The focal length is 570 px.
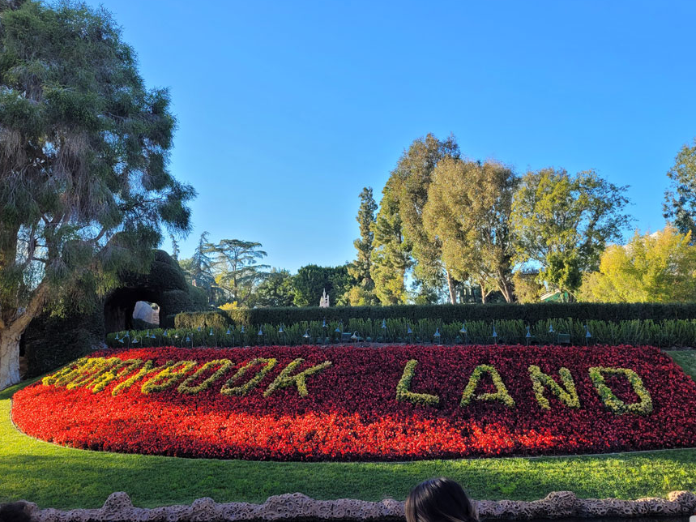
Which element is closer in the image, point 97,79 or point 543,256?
point 97,79

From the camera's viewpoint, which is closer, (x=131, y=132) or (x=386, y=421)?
(x=386, y=421)

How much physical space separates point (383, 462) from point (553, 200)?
77.2 feet

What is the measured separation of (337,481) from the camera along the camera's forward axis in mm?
8241

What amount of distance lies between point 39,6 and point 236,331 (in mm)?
11843

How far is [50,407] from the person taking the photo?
1375 centimetres

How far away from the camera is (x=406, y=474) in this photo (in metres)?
8.46

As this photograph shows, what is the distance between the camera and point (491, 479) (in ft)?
26.8

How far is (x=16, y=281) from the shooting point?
16256 millimetres

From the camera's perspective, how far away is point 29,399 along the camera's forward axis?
15.2 metres

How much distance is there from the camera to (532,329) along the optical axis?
590 inches

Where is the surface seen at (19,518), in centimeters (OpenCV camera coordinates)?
(-140, 110, 239)

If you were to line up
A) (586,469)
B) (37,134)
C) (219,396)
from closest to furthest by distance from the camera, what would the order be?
(586,469)
(219,396)
(37,134)

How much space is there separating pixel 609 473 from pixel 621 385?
343cm

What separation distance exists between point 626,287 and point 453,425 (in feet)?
74.3

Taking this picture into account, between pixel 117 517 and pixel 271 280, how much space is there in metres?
51.6

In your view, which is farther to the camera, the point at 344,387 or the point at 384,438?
the point at 344,387

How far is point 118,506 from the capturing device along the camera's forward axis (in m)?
7.44

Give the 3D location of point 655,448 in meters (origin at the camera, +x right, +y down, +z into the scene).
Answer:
(5.23, 3.19, 9.51)

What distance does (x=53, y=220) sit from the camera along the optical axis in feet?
58.4

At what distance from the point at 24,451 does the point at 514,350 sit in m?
10.2

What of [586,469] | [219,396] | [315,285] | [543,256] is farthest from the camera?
[315,285]

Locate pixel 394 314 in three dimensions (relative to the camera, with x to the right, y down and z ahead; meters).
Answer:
(1.39, 1.57, 16.65)
